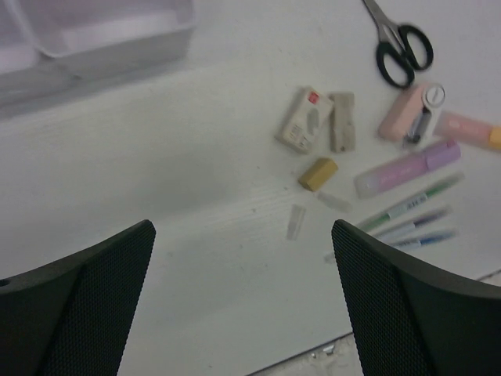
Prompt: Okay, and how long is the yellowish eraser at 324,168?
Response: ~3.4 cm

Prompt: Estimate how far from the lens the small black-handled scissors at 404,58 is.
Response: ~29.6 cm

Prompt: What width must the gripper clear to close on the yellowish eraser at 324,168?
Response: ~2.1 cm

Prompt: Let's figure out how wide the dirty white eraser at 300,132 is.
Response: ~2.9 cm

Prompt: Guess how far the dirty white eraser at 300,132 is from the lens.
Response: ~27.0 cm

